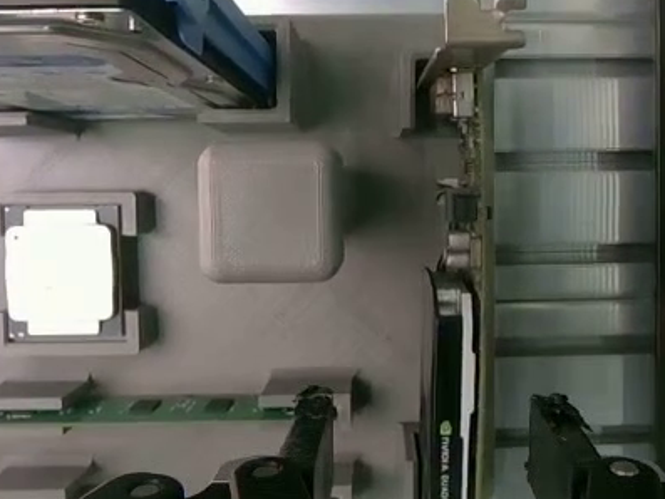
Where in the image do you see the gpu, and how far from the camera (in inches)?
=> (451, 459), 8.0 inches
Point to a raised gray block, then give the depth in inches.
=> (268, 211), 5.3 inches
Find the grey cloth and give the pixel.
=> can't see any grey cloth
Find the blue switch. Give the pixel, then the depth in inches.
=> not in this picture
